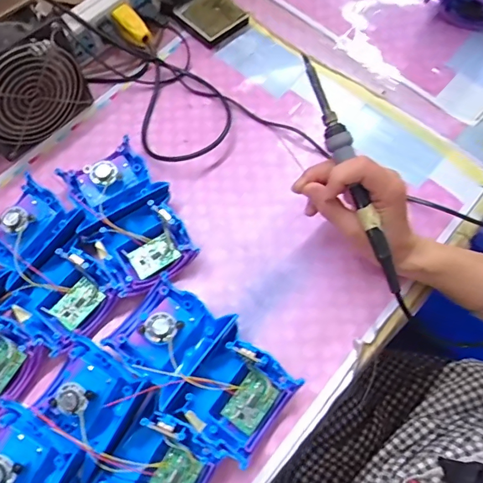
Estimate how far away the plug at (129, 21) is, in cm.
52.1
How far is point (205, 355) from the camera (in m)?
0.359
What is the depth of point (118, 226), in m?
0.413
